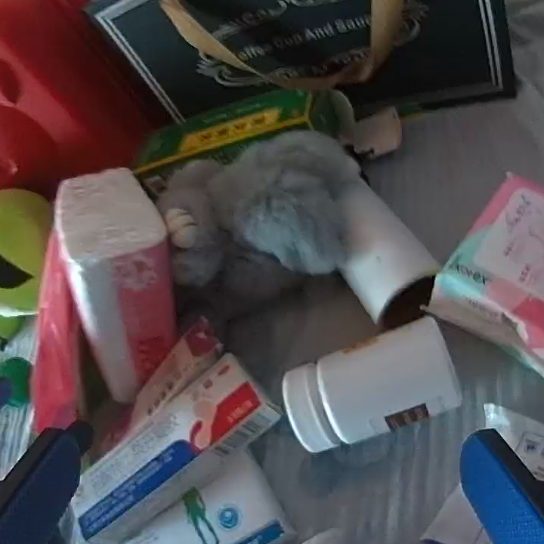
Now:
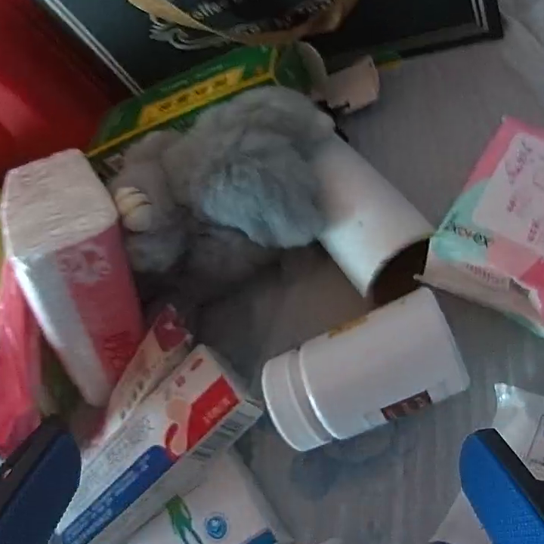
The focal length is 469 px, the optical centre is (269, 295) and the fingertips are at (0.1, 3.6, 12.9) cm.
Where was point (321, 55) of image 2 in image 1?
[351, 103]
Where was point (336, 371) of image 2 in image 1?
[349, 383]
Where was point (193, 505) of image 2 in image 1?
[208, 497]
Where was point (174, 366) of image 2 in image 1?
[203, 371]
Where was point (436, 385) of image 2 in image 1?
[433, 400]
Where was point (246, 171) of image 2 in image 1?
[284, 205]
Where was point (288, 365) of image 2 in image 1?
[306, 375]
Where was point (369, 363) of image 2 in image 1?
[377, 377]
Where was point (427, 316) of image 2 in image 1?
[430, 342]
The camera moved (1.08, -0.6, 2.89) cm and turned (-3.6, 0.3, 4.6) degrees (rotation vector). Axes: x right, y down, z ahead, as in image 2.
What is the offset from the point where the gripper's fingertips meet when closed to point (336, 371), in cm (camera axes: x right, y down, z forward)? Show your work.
Match in image 1: (349, 383)
Lens distortion: small
Without the rotation = (349, 383) rotated by (3.6, -0.3, -4.6) degrees = (351, 346)
Shift in y = 346 - 371 = -25 px
Pixels from centre = 346 - 295 = 51 px
Depth = (focal length × move down - pixels from centre × move ahead) / shift = (469 × (-0.6) - 51 × 2.89) / (-25) = (-281.4 - 147.39) / (-25) = -428.79 / (-25) = 17.2 cm
Right of the camera = (x - centre x) × depth / focal length = (336 - 269) × 17.2 / 469 = 2.5 cm
Down from the camera = (y - centre y) × depth / focal length = (371 - 295) × 17.2 / 469 = 2.8 cm
Offset = (right, down, depth) - fingertips = (2.5, 2.8, 17.2) - (0.1, 3.6, 12.9) = (2.4, -0.8, 4.3) cm
Between the fingers? no
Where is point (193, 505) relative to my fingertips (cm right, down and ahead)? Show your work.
Match in image 1: (208, 497)
Lens distortion: large, but it has little effect on this depth
Without the rotation = (208, 497) rotated by (3.6, -0.3, -4.6) degrees = (222, 467)
Shift in y = 467 - 505 = -38 px
Pixels from centre = 467 - 295 = 172 px
Depth = (focal length × move down - pixels from centre × move ahead) / shift = (469 × (-0.6) - 172 × 2.89) / (-38) = (-281.4 - 497.08) / (-38) = -778.48 / (-38) = 20.5 cm
Right of the camera ≈ -3.6 cm
Down from the camera ≈ 10.0 cm
Offset = (right, down, depth) - fingertips = (-3.6, 10.0, 20.5) - (0.1, 3.6, 12.9) = (-3.7, 6.4, 7.6) cm
Between the fingers? no
